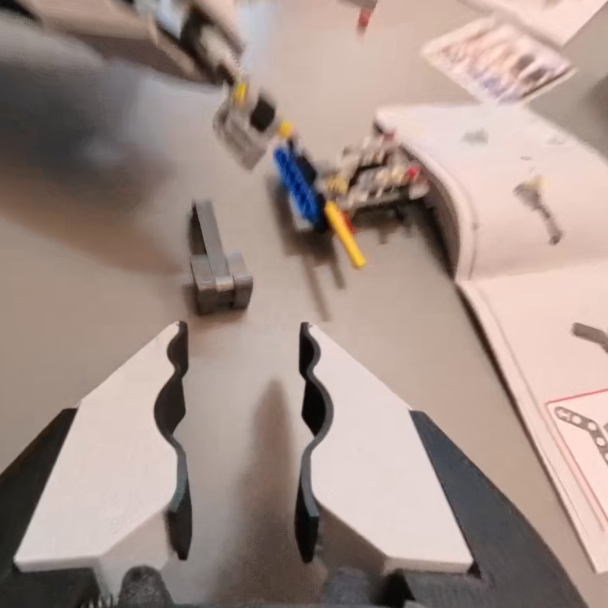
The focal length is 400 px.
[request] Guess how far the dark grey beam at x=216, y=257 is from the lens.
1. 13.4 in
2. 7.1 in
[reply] 2
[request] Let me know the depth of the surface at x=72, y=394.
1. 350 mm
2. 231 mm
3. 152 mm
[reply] 3
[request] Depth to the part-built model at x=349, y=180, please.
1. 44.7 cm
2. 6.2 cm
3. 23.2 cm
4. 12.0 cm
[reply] 3
